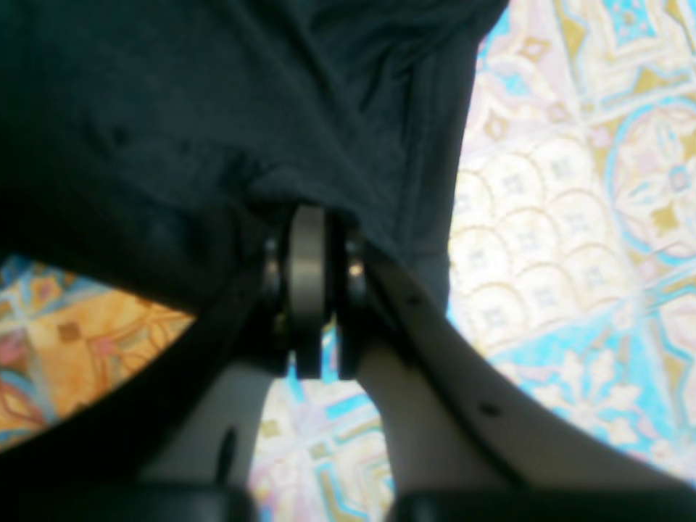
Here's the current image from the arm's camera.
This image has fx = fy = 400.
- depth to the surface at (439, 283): 7.1 inches
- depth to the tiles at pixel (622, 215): 8.2 inches
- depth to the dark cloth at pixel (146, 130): 5.6 inches
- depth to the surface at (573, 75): 8.0 inches
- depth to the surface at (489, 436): 2.1 inches
